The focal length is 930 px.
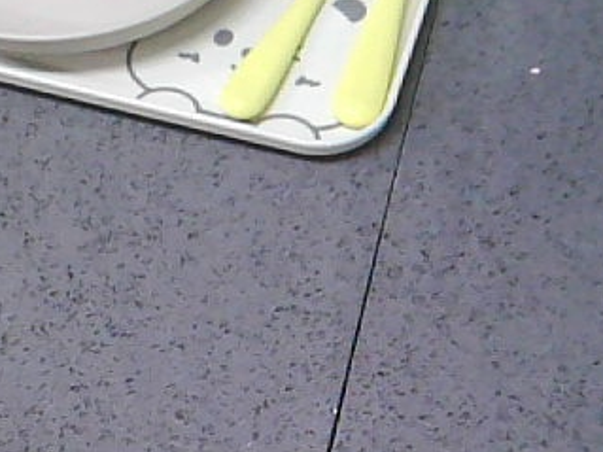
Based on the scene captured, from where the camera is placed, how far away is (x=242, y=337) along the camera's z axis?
0.362 m

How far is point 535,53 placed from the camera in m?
0.450

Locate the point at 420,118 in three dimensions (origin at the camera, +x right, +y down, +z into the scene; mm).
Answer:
(53, -48, 427)

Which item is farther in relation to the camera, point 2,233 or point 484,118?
point 484,118

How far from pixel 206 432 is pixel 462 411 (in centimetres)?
9.5

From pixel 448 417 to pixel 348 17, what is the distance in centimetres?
20.3

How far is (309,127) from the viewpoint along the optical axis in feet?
1.369

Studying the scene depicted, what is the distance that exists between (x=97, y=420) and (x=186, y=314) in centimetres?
5.5

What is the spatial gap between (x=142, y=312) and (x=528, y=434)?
15.3 cm

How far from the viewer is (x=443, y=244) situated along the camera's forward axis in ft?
1.277

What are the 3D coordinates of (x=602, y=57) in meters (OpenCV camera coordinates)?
(0.137, -0.077, 0.450)

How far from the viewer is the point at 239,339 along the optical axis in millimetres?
362

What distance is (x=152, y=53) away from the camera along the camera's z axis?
44.1 centimetres

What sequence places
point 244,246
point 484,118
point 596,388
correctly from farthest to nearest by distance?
point 484,118, point 244,246, point 596,388

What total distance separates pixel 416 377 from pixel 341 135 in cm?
11.7

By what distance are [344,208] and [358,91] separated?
5.8cm

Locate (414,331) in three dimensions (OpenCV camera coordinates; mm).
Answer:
(44, 41, 365)

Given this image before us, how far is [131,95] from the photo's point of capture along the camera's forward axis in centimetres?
42.6

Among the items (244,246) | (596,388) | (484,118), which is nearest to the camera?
(596,388)

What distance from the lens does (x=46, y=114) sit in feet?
1.391

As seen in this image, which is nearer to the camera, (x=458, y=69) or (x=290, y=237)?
(x=290, y=237)

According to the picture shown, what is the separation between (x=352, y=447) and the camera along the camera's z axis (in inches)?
13.30

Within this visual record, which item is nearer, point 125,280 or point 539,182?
point 125,280
